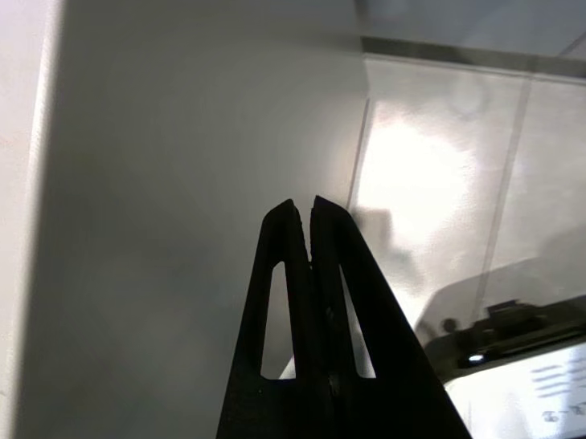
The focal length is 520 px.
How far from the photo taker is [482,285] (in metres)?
0.818

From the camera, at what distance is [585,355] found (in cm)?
57.1

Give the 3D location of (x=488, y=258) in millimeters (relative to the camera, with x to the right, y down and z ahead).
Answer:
(302, 61, 817)

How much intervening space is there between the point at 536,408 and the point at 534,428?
2.2cm

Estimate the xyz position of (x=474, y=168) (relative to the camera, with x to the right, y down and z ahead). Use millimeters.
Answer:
(280, -77, 820)

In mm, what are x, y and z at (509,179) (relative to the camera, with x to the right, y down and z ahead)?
(329, -61, 811)

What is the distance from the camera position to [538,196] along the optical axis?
803 millimetres

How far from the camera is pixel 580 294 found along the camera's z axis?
2.582ft

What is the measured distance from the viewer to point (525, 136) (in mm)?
807

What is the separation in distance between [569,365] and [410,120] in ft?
1.409

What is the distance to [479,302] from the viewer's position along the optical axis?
0.819 metres

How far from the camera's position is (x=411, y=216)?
83.8 centimetres

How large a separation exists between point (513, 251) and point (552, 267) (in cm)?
6.1

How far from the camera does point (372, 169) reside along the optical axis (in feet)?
2.786

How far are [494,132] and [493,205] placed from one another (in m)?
0.113

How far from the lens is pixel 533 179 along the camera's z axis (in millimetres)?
804
